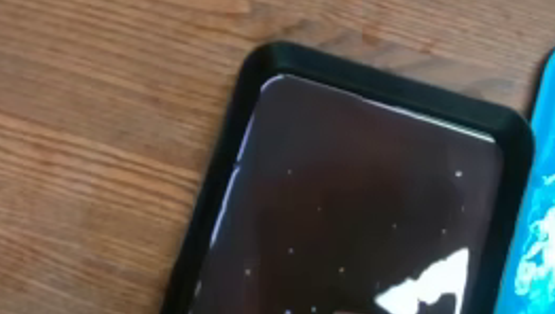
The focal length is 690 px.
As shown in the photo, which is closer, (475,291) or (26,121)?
(475,291)

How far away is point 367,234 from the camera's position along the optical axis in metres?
0.43

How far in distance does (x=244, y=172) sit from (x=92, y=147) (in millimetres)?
100

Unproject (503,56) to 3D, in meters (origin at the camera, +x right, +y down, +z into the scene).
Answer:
(0.154, -0.069, 0.455)

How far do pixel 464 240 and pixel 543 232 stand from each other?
5.3 centimetres

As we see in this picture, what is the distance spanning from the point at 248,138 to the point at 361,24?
0.11 m

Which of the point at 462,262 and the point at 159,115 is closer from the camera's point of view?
the point at 462,262

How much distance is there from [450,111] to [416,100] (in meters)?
0.02

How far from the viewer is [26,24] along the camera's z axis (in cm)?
48.1

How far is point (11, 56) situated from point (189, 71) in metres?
0.12

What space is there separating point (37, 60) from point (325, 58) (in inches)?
7.48

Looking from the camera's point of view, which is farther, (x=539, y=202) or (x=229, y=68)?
(x=229, y=68)

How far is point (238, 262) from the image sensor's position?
17.16 inches

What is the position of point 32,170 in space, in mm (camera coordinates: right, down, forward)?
(-154, 9, 460)

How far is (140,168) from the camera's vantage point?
455 millimetres

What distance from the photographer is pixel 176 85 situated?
466 mm

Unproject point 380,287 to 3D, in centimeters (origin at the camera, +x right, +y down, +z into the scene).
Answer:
(6.5, 8.2, 42.7)

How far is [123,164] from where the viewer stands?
45.7 cm

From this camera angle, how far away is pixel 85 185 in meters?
0.46

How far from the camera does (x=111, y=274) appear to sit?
1.453 feet

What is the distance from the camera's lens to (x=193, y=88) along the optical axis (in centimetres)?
46.5
